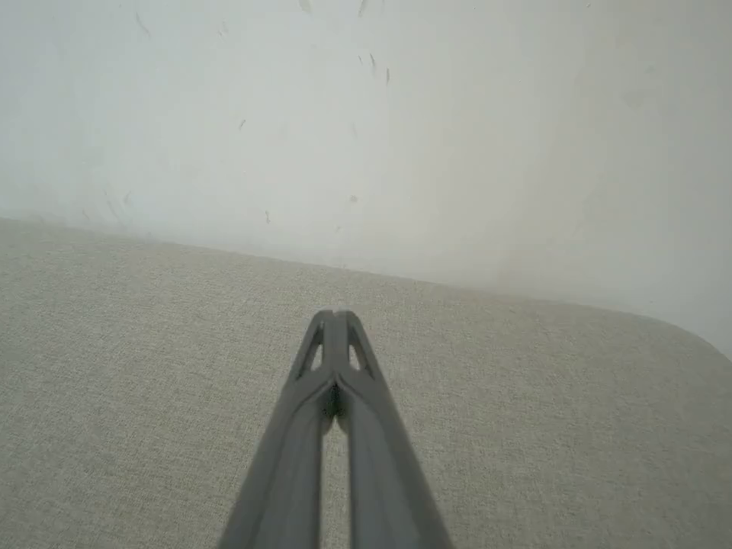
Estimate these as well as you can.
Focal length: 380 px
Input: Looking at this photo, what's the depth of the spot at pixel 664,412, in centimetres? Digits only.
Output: 31.2
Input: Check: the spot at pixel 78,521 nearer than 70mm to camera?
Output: No.
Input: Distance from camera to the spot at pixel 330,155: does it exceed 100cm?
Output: No.
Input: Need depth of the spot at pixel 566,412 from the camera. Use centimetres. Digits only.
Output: 29.4
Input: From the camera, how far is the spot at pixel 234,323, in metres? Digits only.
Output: 0.320
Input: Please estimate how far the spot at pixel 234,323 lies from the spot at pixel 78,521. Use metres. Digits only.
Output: 0.168
